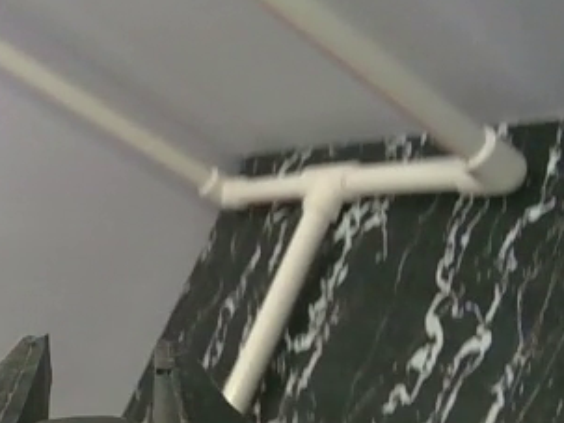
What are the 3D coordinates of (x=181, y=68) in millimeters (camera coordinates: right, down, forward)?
(-106, -148, 840)

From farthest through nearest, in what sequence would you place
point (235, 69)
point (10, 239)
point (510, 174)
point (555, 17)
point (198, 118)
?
point (198, 118) → point (10, 239) → point (235, 69) → point (510, 174) → point (555, 17)

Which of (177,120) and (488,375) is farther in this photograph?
(177,120)

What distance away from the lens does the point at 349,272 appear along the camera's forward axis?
0.72 meters

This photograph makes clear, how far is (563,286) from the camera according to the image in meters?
0.55

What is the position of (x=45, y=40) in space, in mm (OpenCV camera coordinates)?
(-264, -192, 883)

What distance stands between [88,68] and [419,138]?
1.282 ft

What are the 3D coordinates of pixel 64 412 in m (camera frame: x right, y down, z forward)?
(-0.253, 0.233, 0.900)

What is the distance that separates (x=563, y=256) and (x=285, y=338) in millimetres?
263

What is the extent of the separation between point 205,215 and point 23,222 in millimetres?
219

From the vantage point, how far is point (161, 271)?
3.186 feet

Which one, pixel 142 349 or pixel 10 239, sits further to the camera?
pixel 142 349

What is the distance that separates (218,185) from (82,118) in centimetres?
17.7

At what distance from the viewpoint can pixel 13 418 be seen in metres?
0.10

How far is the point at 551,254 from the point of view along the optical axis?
0.57m

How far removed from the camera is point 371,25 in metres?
0.62

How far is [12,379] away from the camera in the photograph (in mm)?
114

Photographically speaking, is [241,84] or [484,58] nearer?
[484,58]

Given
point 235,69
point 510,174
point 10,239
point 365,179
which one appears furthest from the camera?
point 10,239

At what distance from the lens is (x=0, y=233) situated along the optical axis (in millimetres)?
861

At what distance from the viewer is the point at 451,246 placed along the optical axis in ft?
2.10

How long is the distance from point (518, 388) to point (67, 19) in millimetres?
579

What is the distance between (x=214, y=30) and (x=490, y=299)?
1.111ft
